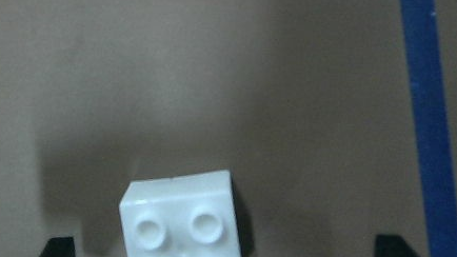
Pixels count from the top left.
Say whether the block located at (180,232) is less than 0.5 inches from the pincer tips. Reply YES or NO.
NO
